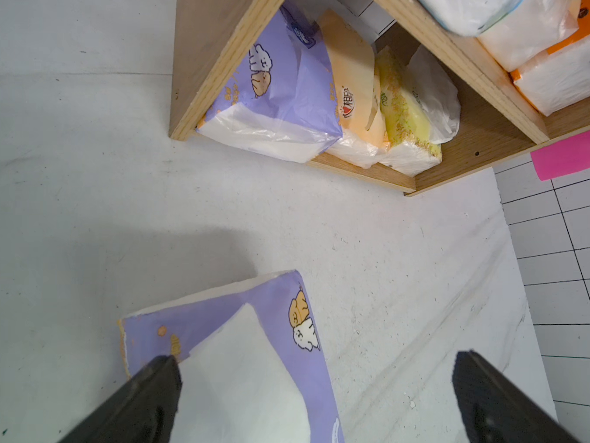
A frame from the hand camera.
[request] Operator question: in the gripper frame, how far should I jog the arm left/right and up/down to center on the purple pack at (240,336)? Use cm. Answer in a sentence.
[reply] The alignment correction needed for the purple pack at (240,336) in gripper coordinates is 3.1 cm left and 3.0 cm down.
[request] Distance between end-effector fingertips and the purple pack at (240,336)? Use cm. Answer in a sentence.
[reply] The distance from the fingertips to the purple pack at (240,336) is 5.5 cm.
